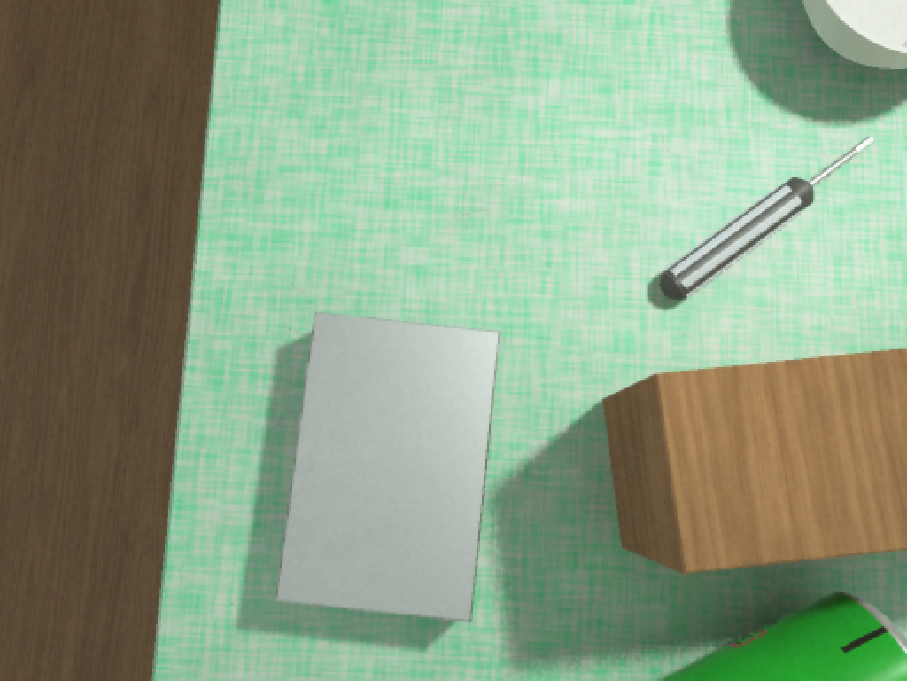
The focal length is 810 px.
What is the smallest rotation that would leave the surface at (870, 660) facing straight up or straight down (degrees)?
34 deg.

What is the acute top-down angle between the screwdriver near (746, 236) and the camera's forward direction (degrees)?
52 deg.

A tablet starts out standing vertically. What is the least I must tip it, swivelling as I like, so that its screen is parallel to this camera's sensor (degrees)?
81 deg.

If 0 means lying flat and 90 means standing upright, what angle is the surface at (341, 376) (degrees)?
0 deg.

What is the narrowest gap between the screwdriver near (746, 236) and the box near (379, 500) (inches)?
3.0 inches.

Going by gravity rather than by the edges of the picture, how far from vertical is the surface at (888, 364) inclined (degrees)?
90 deg.

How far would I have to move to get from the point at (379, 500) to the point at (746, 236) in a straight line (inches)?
7.5 inches.

